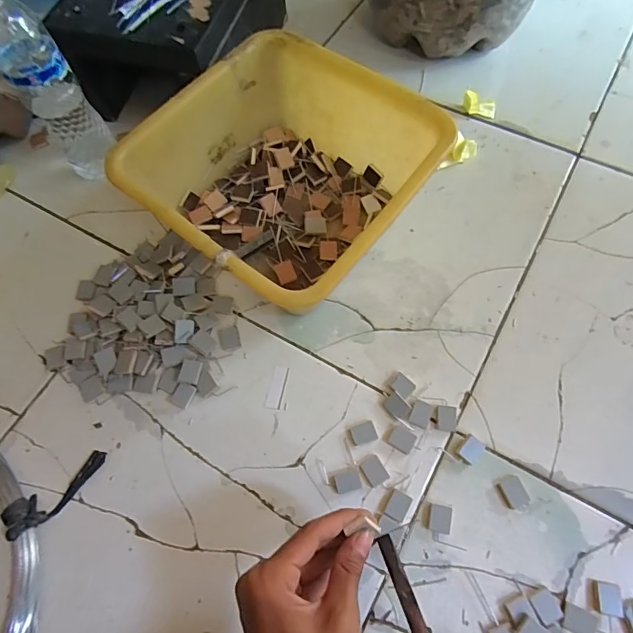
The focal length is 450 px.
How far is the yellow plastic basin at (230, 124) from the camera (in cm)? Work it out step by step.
Edge pixels: (183, 88), (376, 243)
True size: about 27.4 cm
Size in pixels = sqrt((376 - 183)^2 + (243 - 88)^2) = 248 px
Distance = focal length * true size / size in pixels = 450 * 27.4 / 248 = 49.7 cm
